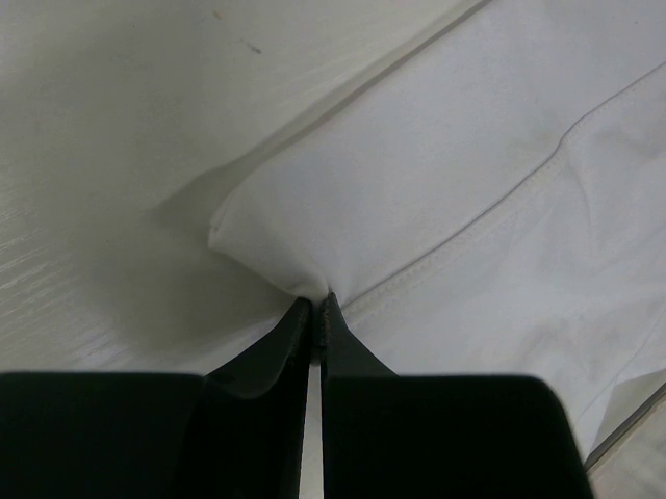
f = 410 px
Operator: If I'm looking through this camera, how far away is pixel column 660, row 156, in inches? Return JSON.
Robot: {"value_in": 8.8}
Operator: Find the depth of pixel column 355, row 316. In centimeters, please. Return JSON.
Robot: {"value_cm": 16.6}
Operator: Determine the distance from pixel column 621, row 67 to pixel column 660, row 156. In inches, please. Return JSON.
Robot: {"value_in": 2.7}
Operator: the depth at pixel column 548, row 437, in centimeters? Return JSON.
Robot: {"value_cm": 3.1}
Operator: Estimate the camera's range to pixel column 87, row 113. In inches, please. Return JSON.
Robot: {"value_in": 4.0}
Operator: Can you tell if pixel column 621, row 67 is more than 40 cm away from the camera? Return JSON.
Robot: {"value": false}
